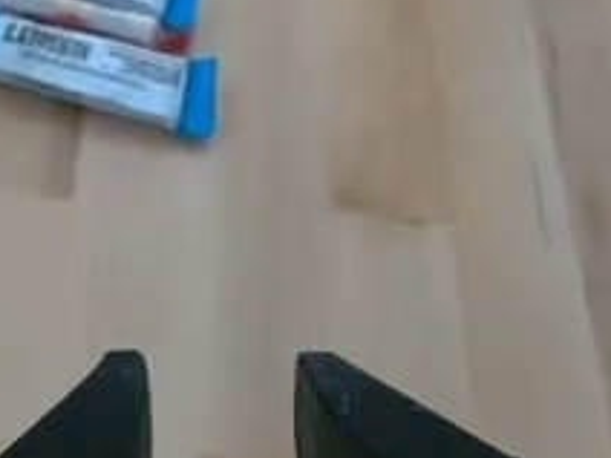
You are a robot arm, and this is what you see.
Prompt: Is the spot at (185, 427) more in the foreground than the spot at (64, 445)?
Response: No

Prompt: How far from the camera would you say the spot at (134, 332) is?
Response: 278 millimeters

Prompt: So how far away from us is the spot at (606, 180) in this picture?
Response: 372 millimeters

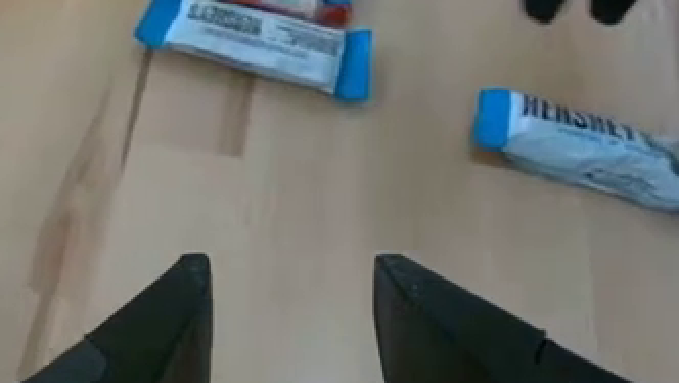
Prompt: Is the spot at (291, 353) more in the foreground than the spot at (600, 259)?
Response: Yes

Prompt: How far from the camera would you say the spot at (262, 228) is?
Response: 240 millimeters

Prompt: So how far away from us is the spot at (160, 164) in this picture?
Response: 243 millimeters

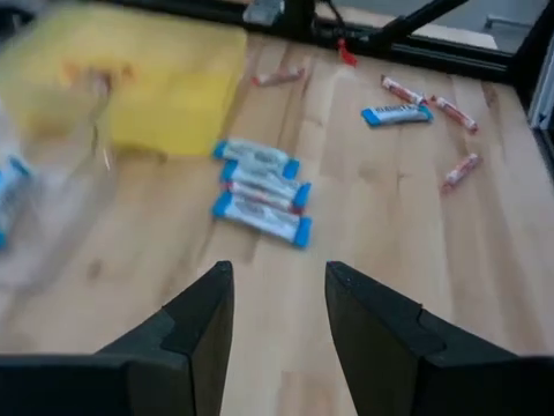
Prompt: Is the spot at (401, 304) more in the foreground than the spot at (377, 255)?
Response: Yes

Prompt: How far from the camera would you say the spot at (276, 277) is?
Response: 329 millimeters

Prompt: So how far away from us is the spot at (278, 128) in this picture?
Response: 465 millimeters

